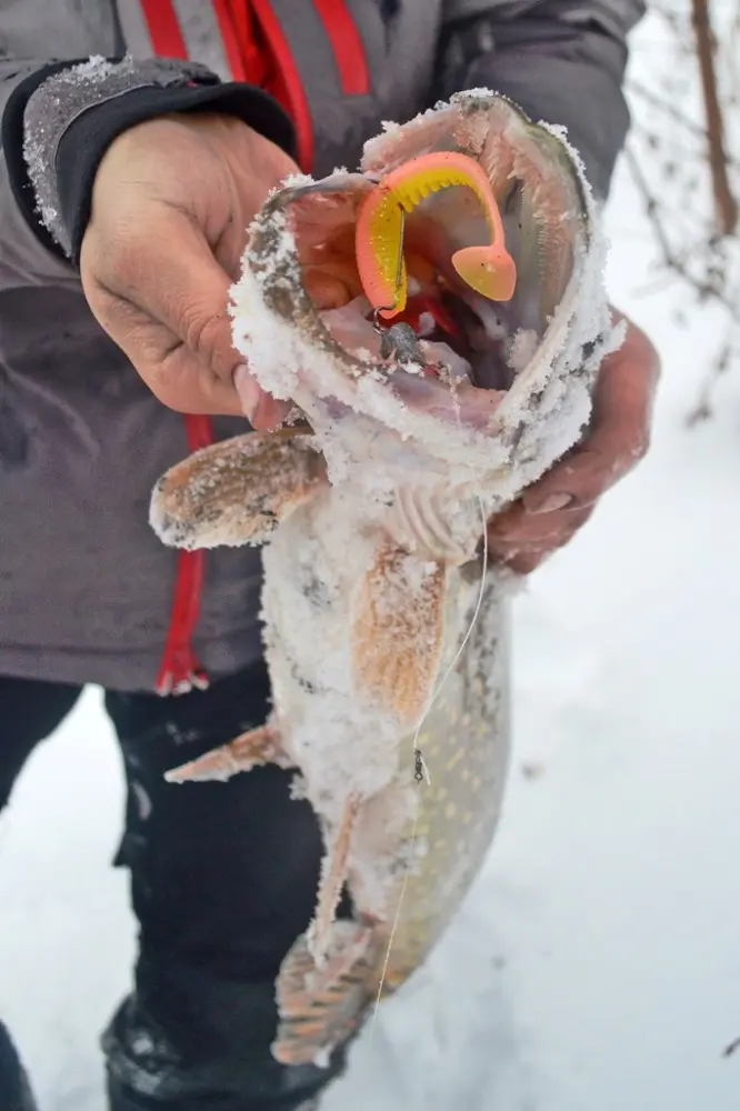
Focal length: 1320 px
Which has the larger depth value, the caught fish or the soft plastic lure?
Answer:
The caught fish, I'd say.
